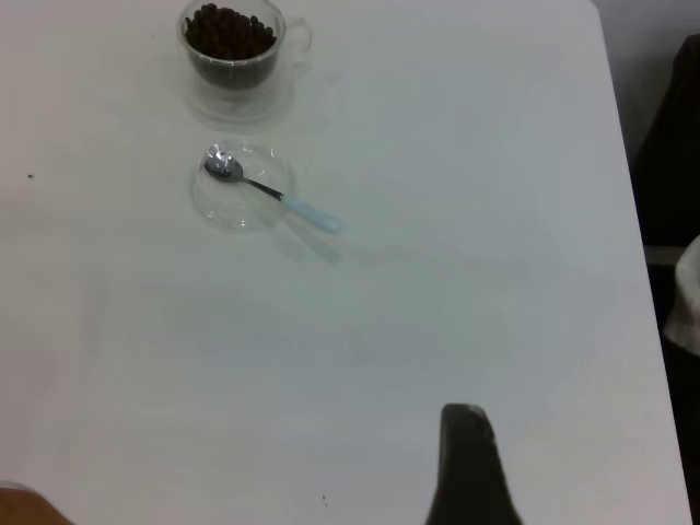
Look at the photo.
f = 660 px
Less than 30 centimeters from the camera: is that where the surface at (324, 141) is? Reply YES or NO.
NO
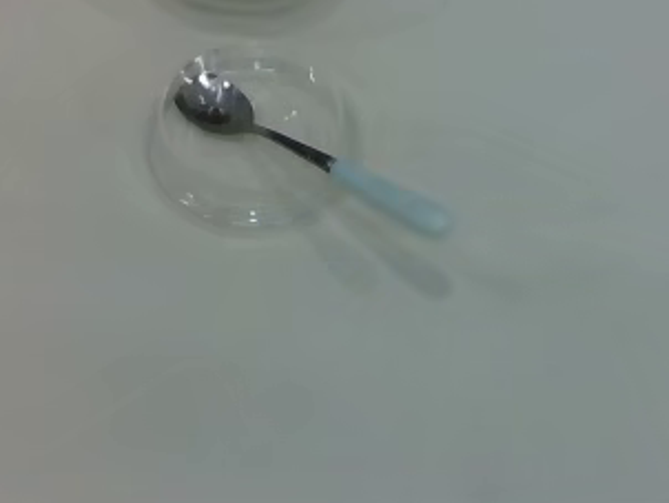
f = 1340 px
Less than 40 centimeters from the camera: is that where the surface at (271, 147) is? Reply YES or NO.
NO
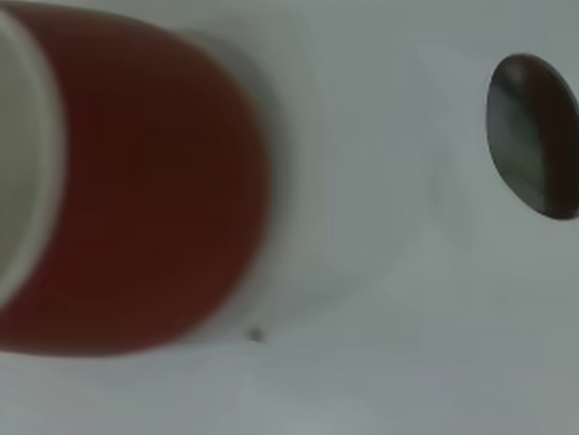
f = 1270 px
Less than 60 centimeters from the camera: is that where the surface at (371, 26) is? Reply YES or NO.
YES
